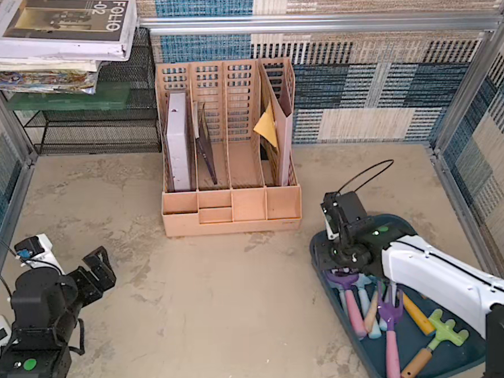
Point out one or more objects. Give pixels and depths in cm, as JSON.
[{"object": "white grey book", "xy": [178, 132], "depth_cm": 97.0}, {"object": "dark navy notebook", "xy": [200, 137], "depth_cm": 101.2}, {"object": "yellow paper folder", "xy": [265, 128], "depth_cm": 91.2}, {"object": "white folio book", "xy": [22, 27], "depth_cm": 84.9}, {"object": "black mesh shelf rack", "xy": [133, 129], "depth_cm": 122.8}, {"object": "stack of magazines", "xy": [33, 75], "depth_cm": 83.8}]
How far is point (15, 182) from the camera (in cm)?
122.7
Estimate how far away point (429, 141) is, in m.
1.274
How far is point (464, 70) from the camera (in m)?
1.092
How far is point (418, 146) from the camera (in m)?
1.259
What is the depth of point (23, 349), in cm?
58.6
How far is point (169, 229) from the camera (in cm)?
102.8
